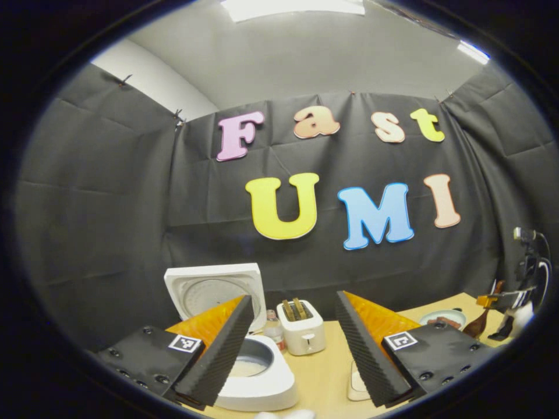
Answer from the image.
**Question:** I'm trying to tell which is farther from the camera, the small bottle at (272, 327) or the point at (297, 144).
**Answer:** The point at (297, 144) is the farther one.

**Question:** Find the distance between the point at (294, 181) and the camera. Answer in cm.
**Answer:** Looks like 90.7 centimeters.

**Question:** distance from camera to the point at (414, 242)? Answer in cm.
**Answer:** Estimated at 73.1 centimeters.

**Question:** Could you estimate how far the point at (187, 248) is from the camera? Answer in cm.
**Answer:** 92.5 centimeters or so.

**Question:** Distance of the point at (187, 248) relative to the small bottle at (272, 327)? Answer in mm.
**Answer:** roughly 651 millimeters

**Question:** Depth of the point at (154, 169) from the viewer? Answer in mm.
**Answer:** I'd estimate 903 millimeters.

